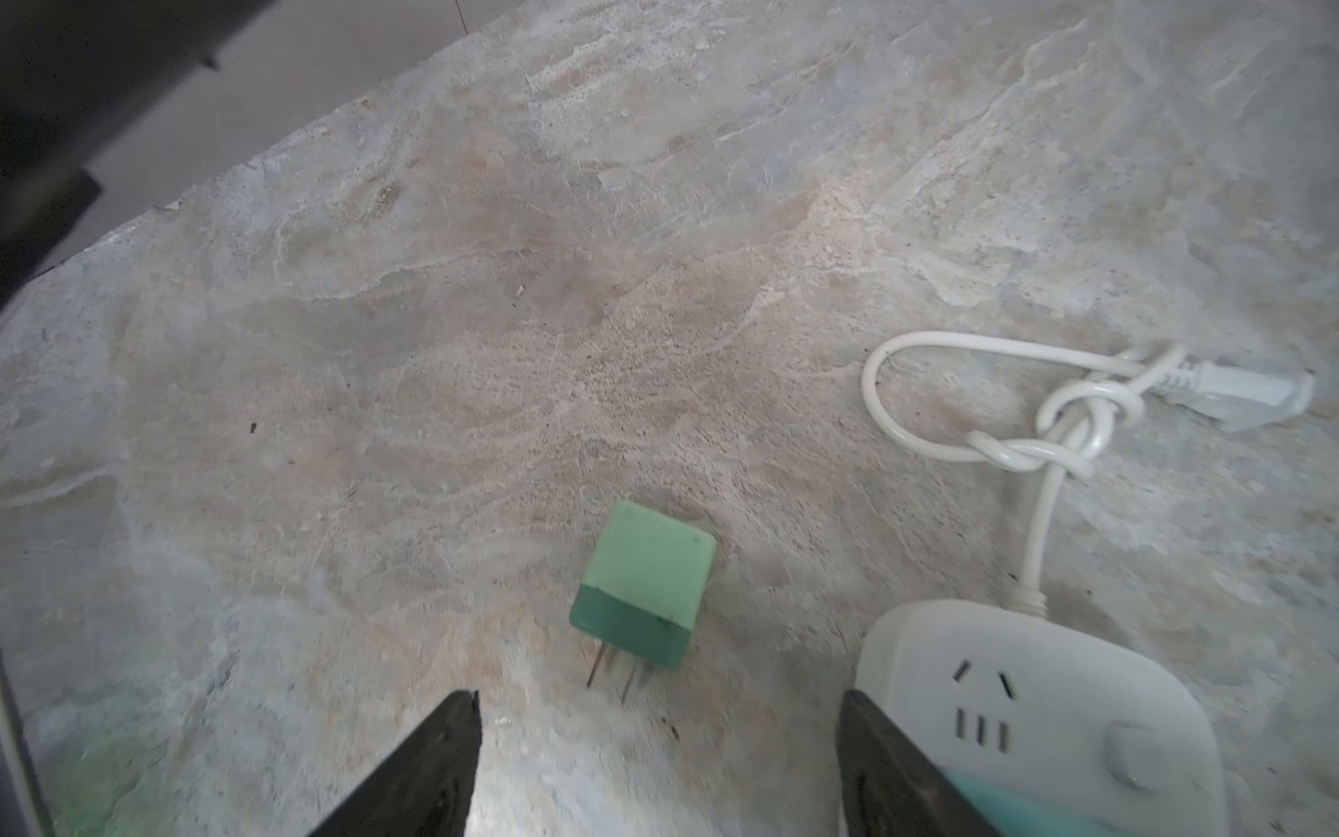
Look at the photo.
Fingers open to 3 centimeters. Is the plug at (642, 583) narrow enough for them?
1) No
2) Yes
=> 1)
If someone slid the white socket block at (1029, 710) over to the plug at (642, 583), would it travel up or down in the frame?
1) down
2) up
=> 2)
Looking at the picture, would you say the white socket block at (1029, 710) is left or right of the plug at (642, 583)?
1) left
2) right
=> 2)
